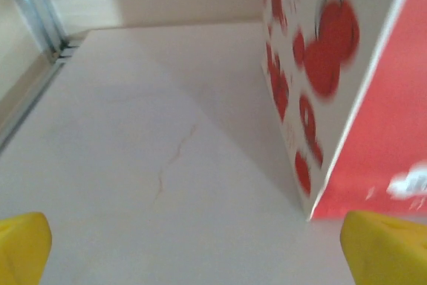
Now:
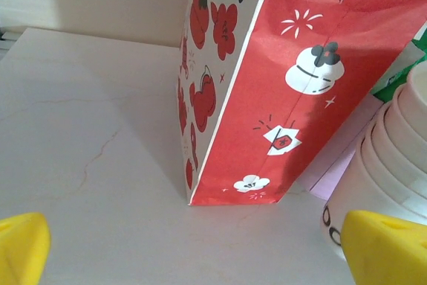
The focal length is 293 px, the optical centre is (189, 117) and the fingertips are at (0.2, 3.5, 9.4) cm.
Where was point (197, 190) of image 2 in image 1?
[323, 195]
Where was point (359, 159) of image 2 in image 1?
out of view
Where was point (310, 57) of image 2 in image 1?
out of view
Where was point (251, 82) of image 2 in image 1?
out of view
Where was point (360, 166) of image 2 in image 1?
out of view
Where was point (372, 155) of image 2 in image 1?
out of view
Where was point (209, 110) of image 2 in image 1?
[343, 55]
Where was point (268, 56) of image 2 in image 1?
out of view
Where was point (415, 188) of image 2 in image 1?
out of view
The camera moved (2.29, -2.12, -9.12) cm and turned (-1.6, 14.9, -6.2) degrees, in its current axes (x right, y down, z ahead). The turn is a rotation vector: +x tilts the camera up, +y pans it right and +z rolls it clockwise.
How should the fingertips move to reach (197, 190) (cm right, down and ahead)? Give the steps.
In image 1: (323, 195)
Lens distortion: small
With the camera's turn undone = (323, 195) rotated by (1.6, -14.9, 6.2) degrees = (231, 190)
Shift in x = 231 - 197 = 34 px
Pixels from centre = 231 - 189 = 42 px
Depth = (focal length * move right - pixels from centre * move ahead) / shift = (293 * 2.29 - 42 * (-9.12)) / 34 = (670.97 - (-383.04)) / 34 = 1054.01 / 34 = 31.0 cm
Right of the camera = (x - centre x) * depth / focal length = (197 - 189) * 31.0 / 293 = 0.8 cm
Down from the camera = (y - centre y) * depth / focal length = (190 - 117) * 31.0 / 293 = 7.7 cm
From the fingertips = (right, down, depth) - fingertips = (0.8, 7.7, 31.0) - (0.2, 3.5, 9.4) = (0.6, 4.2, 21.6) cm
Between the fingers? no
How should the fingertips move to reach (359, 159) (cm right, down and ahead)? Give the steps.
In image 1: out of view, so can't triangulate
Depth ≈ 22.7 cm
Right of the camera = (x - centre x) * depth / focal length = (359 - 189) * 22.7 / 293 = 13.2 cm
Down from the camera = (y - centre y) * depth / focal length = (159 - 117) * 22.7 / 293 = 3.3 cm
From the fingertips = (right, down, depth) - fingertips = (13.2, 3.3, 22.7) - (0.2, 3.5, 9.4) = (13.0, -0.2, 13.3) cm
Between the fingers? no
